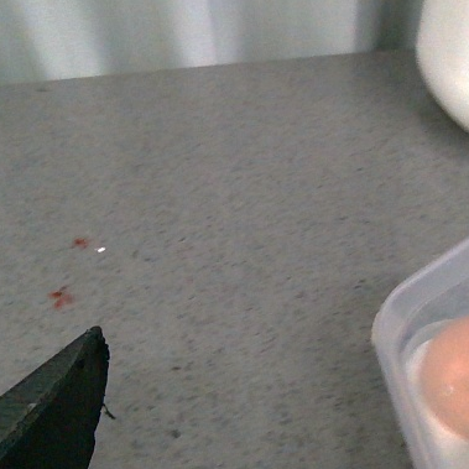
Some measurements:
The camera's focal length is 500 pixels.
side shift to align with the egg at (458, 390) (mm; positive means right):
+53
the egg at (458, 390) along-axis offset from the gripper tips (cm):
3.4
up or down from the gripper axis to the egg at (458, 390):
down
